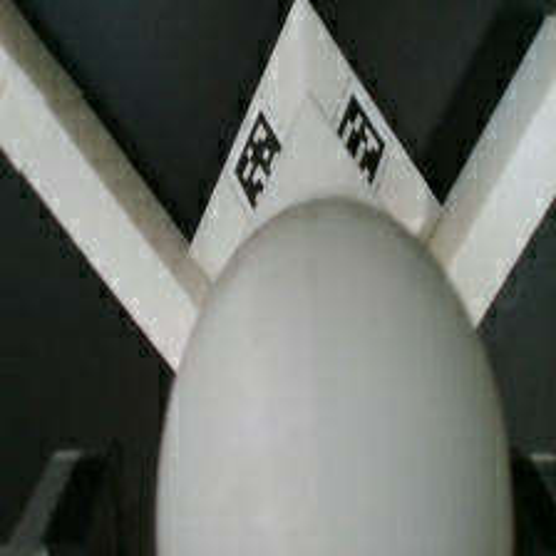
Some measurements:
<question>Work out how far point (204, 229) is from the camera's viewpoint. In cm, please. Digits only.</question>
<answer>18.6</answer>
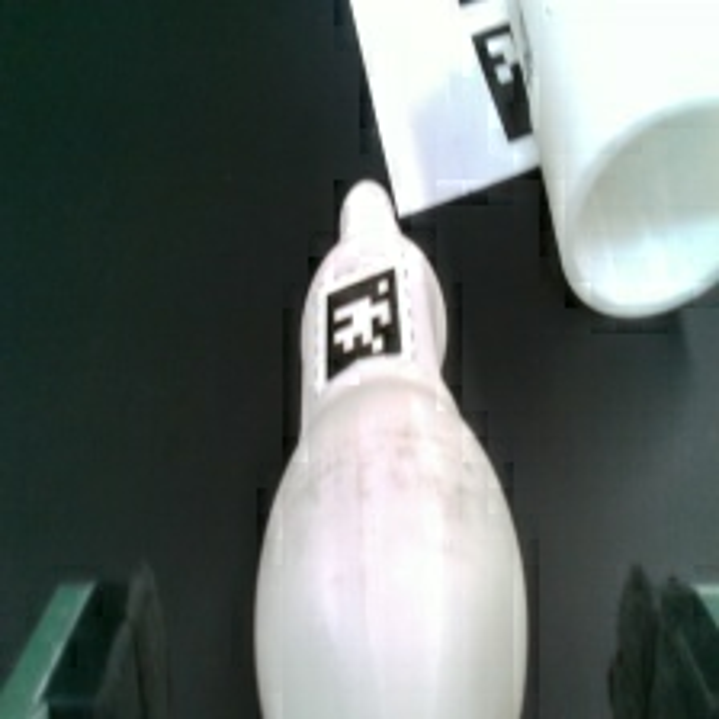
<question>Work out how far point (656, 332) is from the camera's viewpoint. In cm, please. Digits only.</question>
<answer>17.8</answer>
